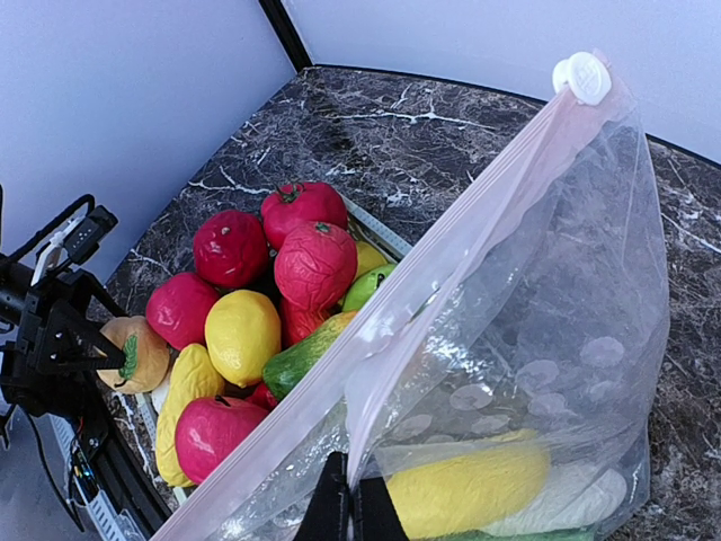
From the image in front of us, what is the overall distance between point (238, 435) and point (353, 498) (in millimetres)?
176

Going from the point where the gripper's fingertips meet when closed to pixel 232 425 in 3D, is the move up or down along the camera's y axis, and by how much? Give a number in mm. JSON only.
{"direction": "down", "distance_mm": 48}

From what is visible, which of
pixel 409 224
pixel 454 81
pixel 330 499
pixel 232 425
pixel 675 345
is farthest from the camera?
pixel 454 81

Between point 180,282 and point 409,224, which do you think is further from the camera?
point 409,224

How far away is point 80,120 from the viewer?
48.9 cm

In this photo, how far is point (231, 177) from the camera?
0.61 meters

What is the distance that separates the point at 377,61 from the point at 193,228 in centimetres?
44.5

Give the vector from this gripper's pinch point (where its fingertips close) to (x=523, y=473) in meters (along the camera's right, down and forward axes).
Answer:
(0.107, 0.073, 0.106)

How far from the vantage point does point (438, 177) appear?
45.9cm

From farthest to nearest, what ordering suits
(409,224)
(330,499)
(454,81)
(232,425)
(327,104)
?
(327,104)
(454,81)
(409,224)
(232,425)
(330,499)

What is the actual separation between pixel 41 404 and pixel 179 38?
2.056 ft

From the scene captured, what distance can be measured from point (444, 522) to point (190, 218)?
0.56 meters

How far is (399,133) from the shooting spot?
0.52 meters

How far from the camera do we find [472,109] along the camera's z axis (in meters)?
0.50

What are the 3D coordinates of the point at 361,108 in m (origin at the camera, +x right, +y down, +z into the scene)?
(0.017, -0.263, 0.588)

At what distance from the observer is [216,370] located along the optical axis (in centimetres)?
29.8

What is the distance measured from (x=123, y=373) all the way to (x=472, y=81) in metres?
0.61

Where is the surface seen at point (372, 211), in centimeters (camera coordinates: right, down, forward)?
(2.7, -7.3, 46.6)

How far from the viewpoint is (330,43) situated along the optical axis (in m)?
0.68

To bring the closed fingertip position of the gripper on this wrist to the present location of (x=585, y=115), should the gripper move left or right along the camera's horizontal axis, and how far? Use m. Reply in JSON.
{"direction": "right", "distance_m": 0.067}

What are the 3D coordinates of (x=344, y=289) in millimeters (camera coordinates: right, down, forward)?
(-5, 14, 296)

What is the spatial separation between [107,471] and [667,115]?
874mm

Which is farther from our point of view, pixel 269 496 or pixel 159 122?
pixel 159 122

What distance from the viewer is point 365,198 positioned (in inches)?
18.90

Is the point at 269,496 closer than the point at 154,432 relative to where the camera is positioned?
Yes

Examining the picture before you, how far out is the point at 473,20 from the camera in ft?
1.49

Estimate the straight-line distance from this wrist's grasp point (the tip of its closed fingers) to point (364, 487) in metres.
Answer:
0.02
